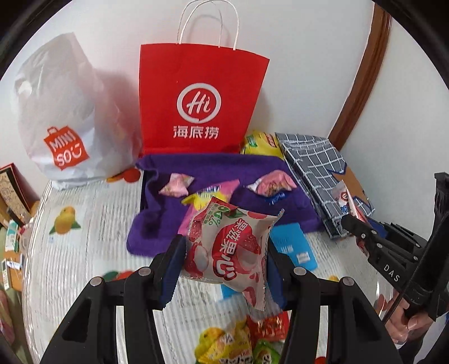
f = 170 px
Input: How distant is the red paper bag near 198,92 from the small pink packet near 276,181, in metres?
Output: 0.219 m
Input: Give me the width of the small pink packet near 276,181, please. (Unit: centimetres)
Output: About 4.2 cm.
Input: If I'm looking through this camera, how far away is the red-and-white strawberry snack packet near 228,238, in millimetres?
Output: Its depth is about 103 mm.
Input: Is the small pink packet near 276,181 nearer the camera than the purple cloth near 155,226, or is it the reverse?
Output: Looks like the purple cloth.
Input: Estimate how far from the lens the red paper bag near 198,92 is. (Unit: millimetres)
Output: Maybe 273 mm.
